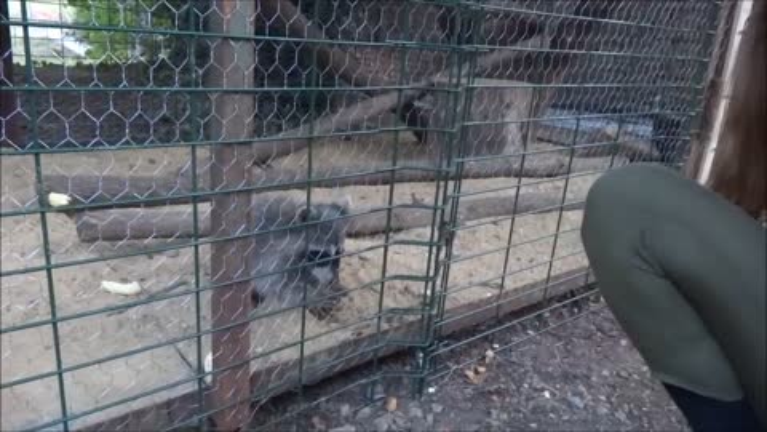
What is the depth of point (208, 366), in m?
1.840
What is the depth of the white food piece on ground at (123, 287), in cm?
229.3
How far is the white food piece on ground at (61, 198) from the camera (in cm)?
270.4
